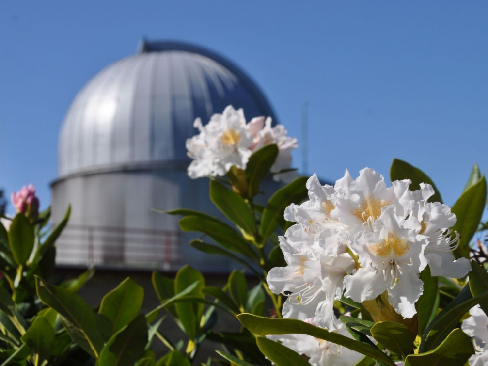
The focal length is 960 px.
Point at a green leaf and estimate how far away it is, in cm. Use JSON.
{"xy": [72, 315], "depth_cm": 85.0}
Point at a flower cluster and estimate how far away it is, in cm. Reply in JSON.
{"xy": [363, 246], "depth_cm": 79.2}
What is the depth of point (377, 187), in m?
0.799
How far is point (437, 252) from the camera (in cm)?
79.8
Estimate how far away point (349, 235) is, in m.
0.795
